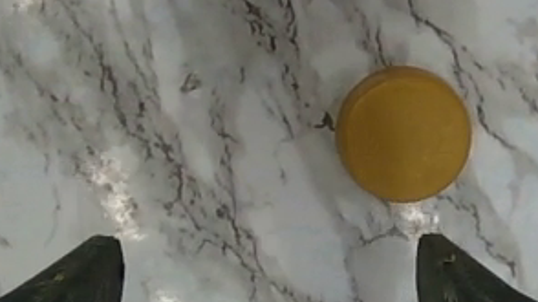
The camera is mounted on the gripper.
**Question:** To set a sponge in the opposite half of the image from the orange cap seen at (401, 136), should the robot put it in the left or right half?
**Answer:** Left.

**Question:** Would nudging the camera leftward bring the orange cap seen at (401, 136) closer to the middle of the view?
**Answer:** No.

